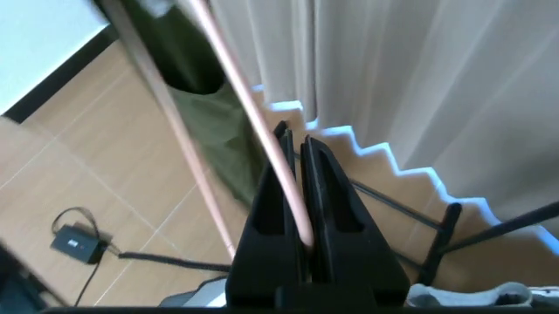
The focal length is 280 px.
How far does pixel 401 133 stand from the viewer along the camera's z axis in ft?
3.321

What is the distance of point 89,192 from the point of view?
51.38 inches

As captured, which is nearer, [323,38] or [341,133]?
[323,38]

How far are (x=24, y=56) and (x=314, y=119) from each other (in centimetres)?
151.0

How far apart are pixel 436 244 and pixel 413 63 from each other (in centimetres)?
63.2

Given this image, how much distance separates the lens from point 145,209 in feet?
4.035

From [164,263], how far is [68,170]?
2.323 feet

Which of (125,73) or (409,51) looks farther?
(125,73)

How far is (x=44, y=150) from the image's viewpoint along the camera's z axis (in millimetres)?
1434

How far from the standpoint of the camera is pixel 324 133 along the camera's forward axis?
1.203 meters

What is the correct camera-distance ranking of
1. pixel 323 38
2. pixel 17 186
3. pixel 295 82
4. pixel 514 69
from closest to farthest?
1. pixel 514 69
2. pixel 323 38
3. pixel 295 82
4. pixel 17 186

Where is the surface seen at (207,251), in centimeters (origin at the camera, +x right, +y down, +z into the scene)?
(-26.8, 37.6, 111.4)

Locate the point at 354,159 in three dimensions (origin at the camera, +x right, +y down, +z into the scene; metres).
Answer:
(0.310, 0.014, 1.139)

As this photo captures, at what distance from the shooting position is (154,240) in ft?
3.840

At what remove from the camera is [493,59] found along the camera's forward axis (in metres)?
0.586

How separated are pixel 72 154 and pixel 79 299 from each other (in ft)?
2.227

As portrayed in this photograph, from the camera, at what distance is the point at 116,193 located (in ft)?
4.210

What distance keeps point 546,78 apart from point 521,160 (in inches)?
12.12

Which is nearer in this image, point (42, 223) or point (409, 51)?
point (409, 51)

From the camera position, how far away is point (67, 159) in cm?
139.4

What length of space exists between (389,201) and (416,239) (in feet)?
0.499

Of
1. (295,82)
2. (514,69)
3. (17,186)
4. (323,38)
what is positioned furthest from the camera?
(17,186)

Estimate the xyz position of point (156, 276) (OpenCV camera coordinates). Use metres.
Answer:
(-0.465, 0.471, 1.109)
